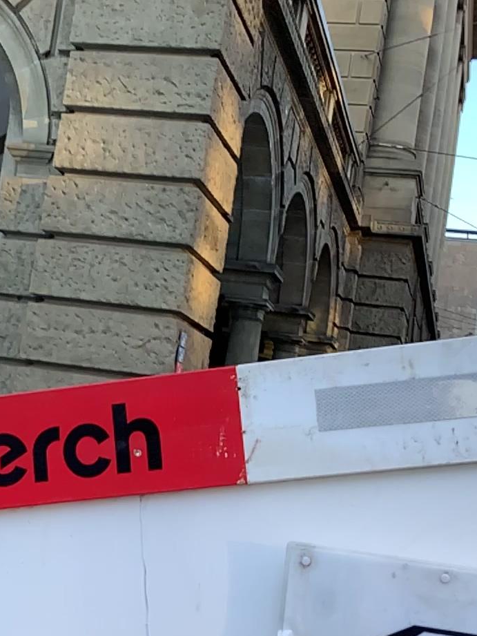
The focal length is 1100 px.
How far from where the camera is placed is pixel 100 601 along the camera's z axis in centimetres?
136

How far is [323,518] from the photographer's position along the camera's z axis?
1335 millimetres

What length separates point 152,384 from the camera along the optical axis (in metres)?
1.40

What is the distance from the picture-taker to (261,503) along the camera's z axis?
1.35 meters

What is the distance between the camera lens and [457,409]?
1.31 meters

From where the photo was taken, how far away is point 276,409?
1348 mm

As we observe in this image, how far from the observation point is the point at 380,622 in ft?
4.14

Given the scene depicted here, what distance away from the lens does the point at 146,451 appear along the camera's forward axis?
1.36 m
